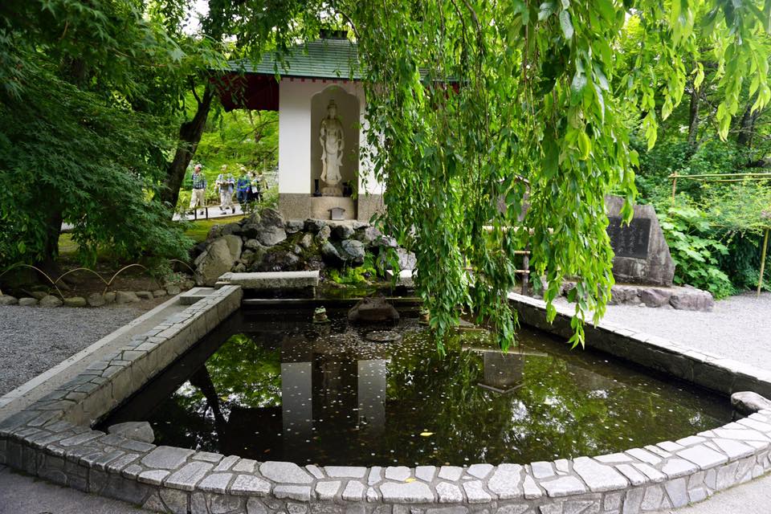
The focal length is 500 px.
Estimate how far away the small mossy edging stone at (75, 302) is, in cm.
726.2
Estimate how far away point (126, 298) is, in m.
7.652
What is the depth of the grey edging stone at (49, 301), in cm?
719.5
